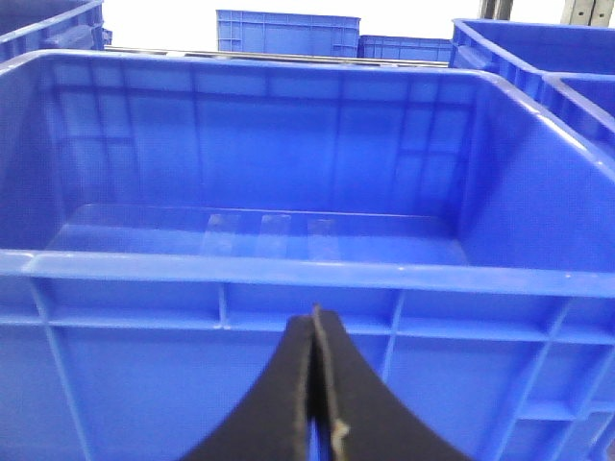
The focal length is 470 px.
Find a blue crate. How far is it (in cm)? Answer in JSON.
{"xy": [244, 31], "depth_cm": 117.8}
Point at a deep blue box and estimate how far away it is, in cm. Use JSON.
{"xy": [377, 47], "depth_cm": 139.8}
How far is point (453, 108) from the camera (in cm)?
44.1
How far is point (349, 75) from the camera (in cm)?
42.3
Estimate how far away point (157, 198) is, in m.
0.49
